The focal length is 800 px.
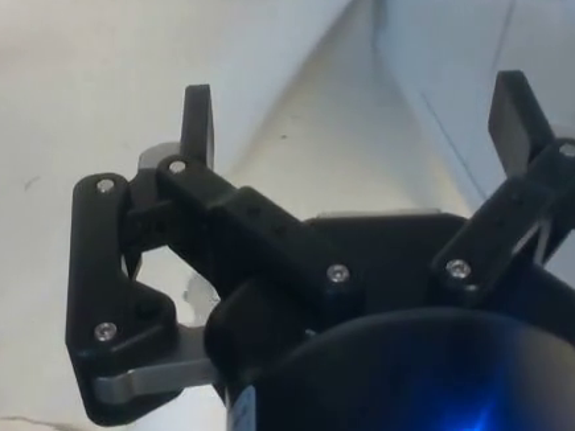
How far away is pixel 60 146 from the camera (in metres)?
0.598

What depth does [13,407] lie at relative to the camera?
30.89 inches

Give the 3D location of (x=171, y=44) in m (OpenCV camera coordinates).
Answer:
(-0.082, -0.120, 0.561)

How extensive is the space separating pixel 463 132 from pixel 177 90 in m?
0.223

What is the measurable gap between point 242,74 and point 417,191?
0.668 feet

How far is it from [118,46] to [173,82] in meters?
0.048

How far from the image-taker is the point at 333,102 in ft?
2.035

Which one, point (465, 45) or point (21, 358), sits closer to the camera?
point (465, 45)

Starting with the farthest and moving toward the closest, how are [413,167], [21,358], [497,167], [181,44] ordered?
1. [21,358]
2. [413,167]
3. [181,44]
4. [497,167]

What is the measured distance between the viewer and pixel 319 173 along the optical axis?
66.6cm

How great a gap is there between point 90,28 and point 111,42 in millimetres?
18

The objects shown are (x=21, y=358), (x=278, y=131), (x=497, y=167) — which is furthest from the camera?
(x=21, y=358)

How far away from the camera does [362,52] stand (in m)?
0.593

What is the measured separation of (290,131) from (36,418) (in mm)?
408

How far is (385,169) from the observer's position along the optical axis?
0.676 m

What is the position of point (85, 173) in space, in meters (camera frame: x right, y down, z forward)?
(-0.157, -0.032, 0.618)

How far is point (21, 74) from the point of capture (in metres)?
0.554

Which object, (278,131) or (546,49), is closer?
(546,49)

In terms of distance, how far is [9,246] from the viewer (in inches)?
25.65

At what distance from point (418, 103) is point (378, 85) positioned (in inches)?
3.87

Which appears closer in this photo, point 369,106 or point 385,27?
point 385,27

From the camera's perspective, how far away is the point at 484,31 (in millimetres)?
421

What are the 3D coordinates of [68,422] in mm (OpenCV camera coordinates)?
(-223, 210, 812)
